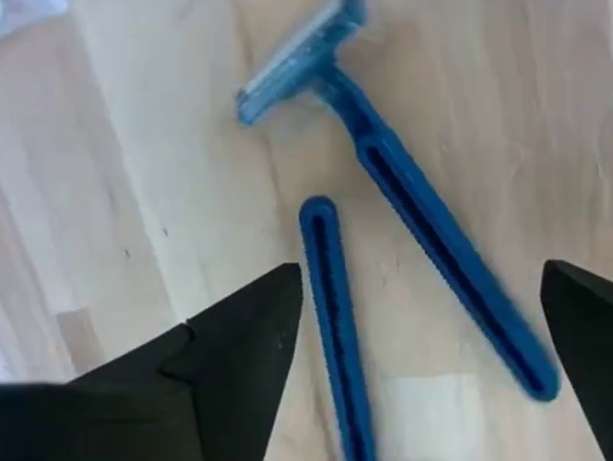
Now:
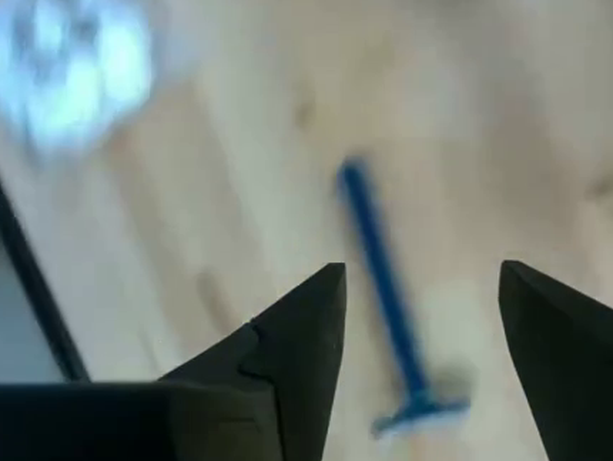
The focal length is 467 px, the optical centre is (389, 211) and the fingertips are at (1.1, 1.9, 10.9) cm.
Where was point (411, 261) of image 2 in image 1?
[386, 343]
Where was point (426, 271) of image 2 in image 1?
[403, 362]
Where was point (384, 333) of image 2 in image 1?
[334, 425]
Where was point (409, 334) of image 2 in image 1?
[368, 432]
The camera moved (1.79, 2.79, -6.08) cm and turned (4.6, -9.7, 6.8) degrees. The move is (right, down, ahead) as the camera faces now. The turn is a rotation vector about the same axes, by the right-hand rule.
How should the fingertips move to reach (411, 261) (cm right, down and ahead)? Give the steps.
Match in image 1: (386, 343)
Lens distortion: small
Corrected for the turn = (386, 343) rotated by (-4.6, 9.7, -6.8) degrees = (485, 382)
Shift in y = 382 − 261 = 121 px
Pixels from centre = 382 − 211 = 171 px
Depth = (focal length × move down − pixels from centre × move ahead) ÷ shift = (467 × 2.79 − 171 × (-6.08)) ÷ 121 = (1302.93 − (-1039.68)) ÷ 121 = 2342.61 ÷ 121 = 19.4 cm
Right of the camera = (x − centre x) × depth ÷ focal length = (411 − 389) × 19.4 ÷ 467 = 0.9 cm
Down from the camera = (y − centre y) × depth ÷ focal length = (261 − 211) × 19.4 ÷ 467 = 2.1 cm
From the fingertips = (right, down, depth) − fingertips = (0.9, 2.1, 19.4) − (1.1, 1.9, 10.9) = (-0.2, 0.2, 8.5) cm
Would the fingertips close on that exact spot? no
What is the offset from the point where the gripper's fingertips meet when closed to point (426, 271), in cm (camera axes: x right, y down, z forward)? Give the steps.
Match in image 1: (403, 362)
Lens distortion: small
Corrected for the turn = (403, 362) rotated by (-4.6, 9.7, -6.8) degrees = (506, 401)
Shift in y = 401 − 271 = 130 px
Pixels from centre = 401 − 211 = 190 px
Depth = (focal length × move down − pixels from centre × move ahead) ÷ shift = (467 × 2.79 − 190 × (-6.08)) ÷ 130 = (1302.93 − (-1155.2)) ÷ 130 = 2458.13 ÷ 130 = 18.9 cm
Right of the camera = (x − centre x) × depth ÷ focal length = (426 − 389) × 18.9 ÷ 467 = 1.5 cm
Down from the camera = (y − centre y) × depth ÷ focal length = (271 − 211) × 18.9 ÷ 467 = 2.4 cm
From the fingertips = (right, down, depth) − fingertips = (1.5, 2.4, 18.9) − (1.1, 1.9, 10.9) = (0.4, 0.5, 8.0) cm
Would the fingertips close on that exact spot? no
